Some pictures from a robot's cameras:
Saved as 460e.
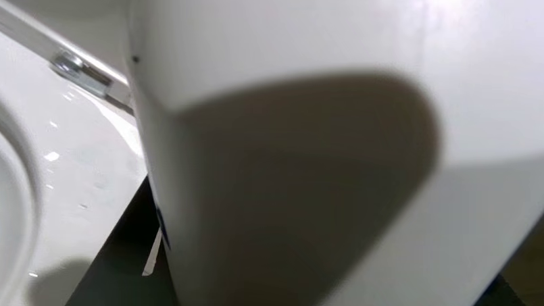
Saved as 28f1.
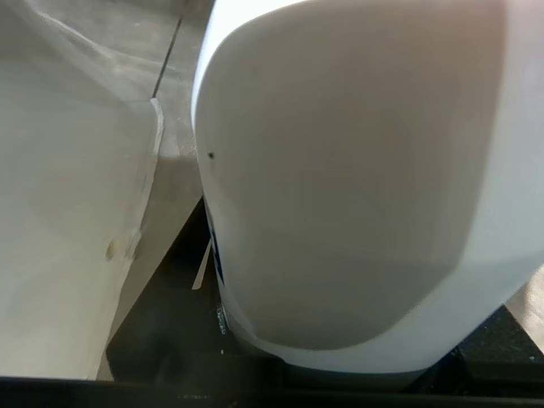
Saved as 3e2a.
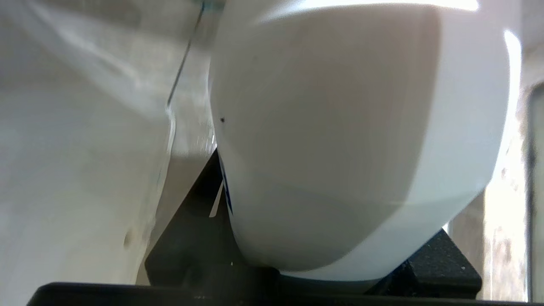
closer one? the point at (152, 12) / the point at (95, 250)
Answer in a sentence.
Of the point at (152, 12) and the point at (95, 250), the camera is closer to the point at (95, 250).
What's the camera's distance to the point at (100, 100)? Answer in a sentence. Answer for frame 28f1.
The point at (100, 100) lies at roughly 32.5 cm from the camera.
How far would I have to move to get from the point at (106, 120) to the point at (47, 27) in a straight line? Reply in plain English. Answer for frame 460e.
Straight-line distance, the point at (106, 120) to the point at (47, 27): 10.0 cm.
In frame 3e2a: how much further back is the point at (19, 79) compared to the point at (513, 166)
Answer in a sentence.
The point at (19, 79) is farther from the camera than the point at (513, 166) by 4.2 cm.
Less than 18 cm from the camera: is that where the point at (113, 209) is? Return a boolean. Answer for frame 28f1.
false
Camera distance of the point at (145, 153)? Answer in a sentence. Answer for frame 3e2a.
The picture puts the point at (145, 153) at a depth of 29.1 cm.
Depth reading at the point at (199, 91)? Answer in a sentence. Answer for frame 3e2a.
Along the camera's viewing axis, the point at (199, 91) is 31.7 cm out.
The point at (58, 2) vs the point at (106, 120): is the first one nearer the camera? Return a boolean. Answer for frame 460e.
true
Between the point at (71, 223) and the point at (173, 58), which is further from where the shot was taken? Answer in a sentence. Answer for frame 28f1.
Comparing how far the point at (173, 58) and the point at (71, 223) are from the camera, the farther is the point at (173, 58).
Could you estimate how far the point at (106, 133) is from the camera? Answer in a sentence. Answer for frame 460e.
Measured from the camera, the point at (106, 133) is 42.6 cm away.
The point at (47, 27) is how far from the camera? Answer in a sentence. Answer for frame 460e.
Seen from the camera, the point at (47, 27) lies at a depth of 38.2 cm.
